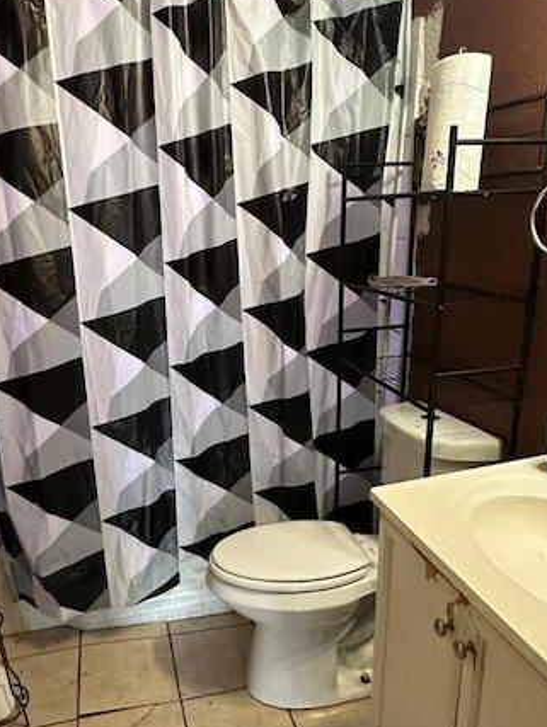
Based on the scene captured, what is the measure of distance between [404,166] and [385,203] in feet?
0.37

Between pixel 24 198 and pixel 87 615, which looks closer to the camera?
pixel 24 198

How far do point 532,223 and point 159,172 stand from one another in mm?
951

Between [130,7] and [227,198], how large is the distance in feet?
1.70

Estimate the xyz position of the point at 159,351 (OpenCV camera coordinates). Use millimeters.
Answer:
(-346, -28, 1781)

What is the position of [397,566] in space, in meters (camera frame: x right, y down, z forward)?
(0.24, 0.39, 1.15)

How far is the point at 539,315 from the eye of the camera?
140 cm

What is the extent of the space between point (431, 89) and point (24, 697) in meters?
1.93

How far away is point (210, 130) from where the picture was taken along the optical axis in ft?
5.52

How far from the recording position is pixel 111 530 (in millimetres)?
1805

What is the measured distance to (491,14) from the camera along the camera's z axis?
1.47 metres

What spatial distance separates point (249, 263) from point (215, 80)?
49cm

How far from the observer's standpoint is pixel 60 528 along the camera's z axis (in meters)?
1.76

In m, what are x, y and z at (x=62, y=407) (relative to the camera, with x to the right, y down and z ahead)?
(-0.61, 0.13, 1.69)

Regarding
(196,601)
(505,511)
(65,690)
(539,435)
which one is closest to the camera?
(505,511)

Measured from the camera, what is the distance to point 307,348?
6.25ft

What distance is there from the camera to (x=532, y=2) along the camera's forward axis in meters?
1.34

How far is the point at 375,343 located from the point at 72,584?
1.23 meters

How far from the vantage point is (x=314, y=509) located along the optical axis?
2.04 m

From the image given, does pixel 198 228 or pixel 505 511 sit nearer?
pixel 505 511

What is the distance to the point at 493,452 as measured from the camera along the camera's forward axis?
1.50 metres

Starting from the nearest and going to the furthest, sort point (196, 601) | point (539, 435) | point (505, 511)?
point (505, 511) < point (539, 435) < point (196, 601)

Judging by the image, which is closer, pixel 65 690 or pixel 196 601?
pixel 65 690
